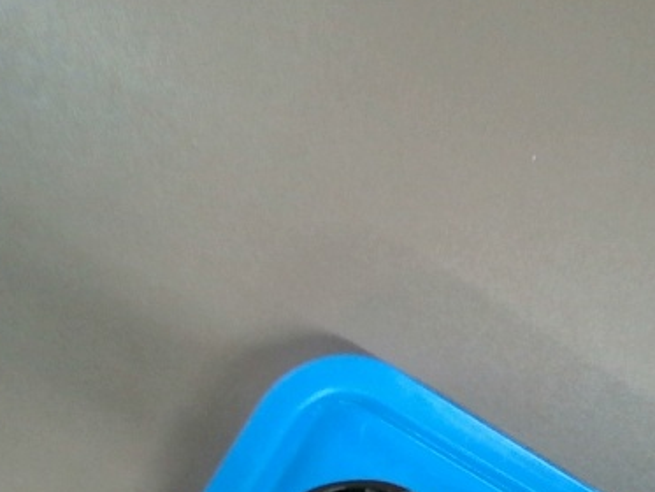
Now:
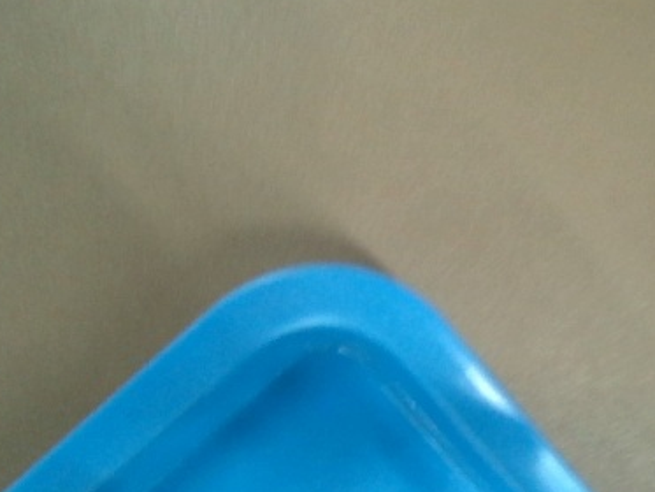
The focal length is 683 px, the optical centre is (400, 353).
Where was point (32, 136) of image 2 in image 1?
[116, 332]
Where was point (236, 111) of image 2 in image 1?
[235, 278]
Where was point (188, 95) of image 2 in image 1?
[203, 278]
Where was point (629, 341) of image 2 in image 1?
[524, 340]
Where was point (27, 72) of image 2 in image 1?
[103, 296]
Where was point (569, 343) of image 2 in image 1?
[486, 353]
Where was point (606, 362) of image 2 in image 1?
[514, 357]
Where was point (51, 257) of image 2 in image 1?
[148, 401]
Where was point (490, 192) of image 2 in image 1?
[406, 276]
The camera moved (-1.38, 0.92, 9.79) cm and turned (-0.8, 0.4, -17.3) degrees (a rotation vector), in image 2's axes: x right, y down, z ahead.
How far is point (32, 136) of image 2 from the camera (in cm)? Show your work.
Match in image 1: (116, 332)
Lens distortion: small
Without the rotation = (116, 332) rotated by (0.8, -0.4, 17.3) degrees = (131, 238)
Parallax in y = 238 - 136 = 102 px
Pixels from centre = 238 - 353 = -115 px
Depth = (focal length · move down - pixels from centre · move ahead) / parallax = (683 · 0.92 - (-115) · 9.79) / 102 = (628.36 - (-1125.85)) / 102 = 1754.21 / 102 = 17.2 cm
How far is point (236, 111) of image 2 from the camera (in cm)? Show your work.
Match in image 1: (235, 278)
Lens distortion: small
Without the rotation = (235, 278) rotated by (0.8, -0.4, 17.3) degrees = (261, 222)
Parallax in y = 222 - 111 = 111 px
Pixels from centre = 222 - 353 = -131 px
Depth = (focal length · move down - pixels from centre · move ahead) / parallax = (683 · 0.92 - (-131) · 9.79) / 111 = (628.36 - (-1282.49)) / 111 = 1910.85 / 111 = 17.2 cm
